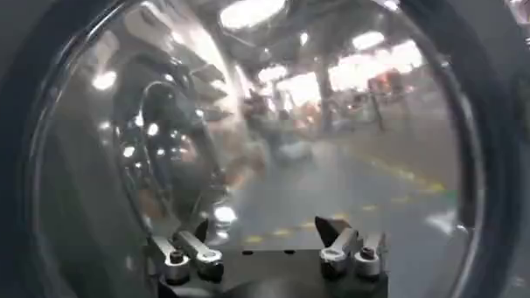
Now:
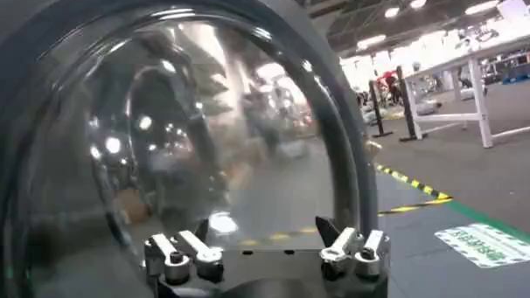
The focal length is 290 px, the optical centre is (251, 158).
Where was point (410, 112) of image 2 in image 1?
[408, 108]
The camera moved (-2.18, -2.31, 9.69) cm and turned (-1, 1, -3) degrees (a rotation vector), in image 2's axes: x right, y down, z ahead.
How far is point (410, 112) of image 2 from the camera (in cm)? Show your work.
In image 1: (408, 108)
Lens distortion: small
With the camera's turn undone = (408, 108) rotated by (1, -1, 3) degrees = (404, 111)
Shift in x = 404 - 410 = -6 px, too small to triangulate
Estimated depth ~ 365.2 cm
